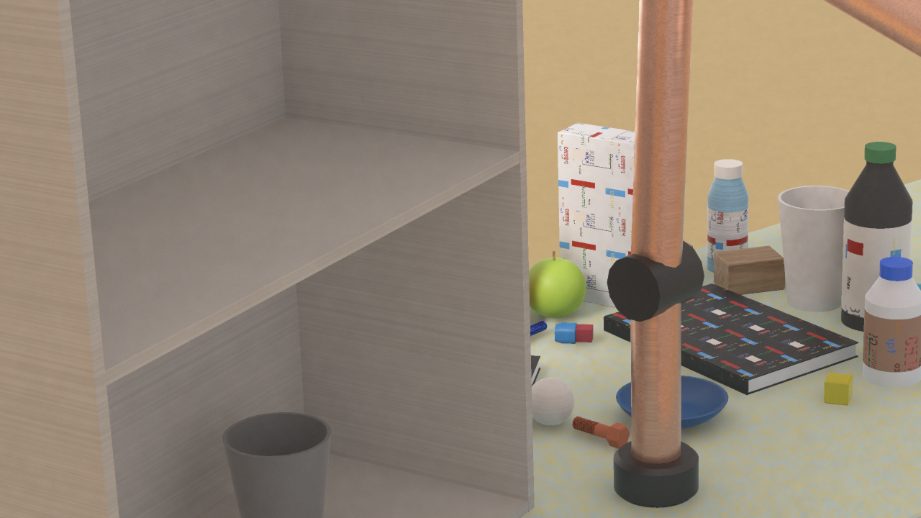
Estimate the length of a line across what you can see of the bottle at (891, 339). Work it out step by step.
Physical size ≈ 12.1 cm
Edge pixels: (891, 257), (891, 386)
Apparent size = 386 - 257 = 129 px
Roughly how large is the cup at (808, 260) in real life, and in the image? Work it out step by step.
Physical size ≈ 13.0 cm
Edge pixels: (805, 310), (813, 185)
Apparent size = √((813 - 805)² + (310 - 185)²) = 125 px
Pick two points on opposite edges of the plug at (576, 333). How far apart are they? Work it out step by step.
Physical size ≈ 3.7 cm
Edge pixels: (555, 333), (593, 333)
Apparent size = 593 - 555 = 38 px
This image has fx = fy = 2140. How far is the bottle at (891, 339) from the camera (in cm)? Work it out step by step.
Depth = focal length · physical size / apparent size = 2140 · 12.1 / 129 = 200.7 cm
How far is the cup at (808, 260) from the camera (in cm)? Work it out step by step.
Depth = focal length · physical size / apparent size = 2140 · 13.0 / 125 = 222.6 cm
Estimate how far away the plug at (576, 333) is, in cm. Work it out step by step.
Depth = focal length · physical size / apparent size = 2140 · 3.7 / 38 = 208.4 cm
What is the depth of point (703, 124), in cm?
604.9
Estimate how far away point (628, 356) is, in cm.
207.5
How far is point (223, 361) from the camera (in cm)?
175.2
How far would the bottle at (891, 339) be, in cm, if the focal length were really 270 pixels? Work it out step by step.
Depth = focal length · physical size / apparent size = 270 · 12.1 / 129 = 25.3 cm
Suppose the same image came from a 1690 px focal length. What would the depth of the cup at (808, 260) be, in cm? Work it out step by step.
Depth = focal length · physical size / apparent size = 1690 · 13.0 / 125 = 175.8 cm
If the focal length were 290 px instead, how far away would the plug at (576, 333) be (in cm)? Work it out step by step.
Depth = focal length · physical size / apparent size = 290 · 3.7 / 38 = 28.2 cm
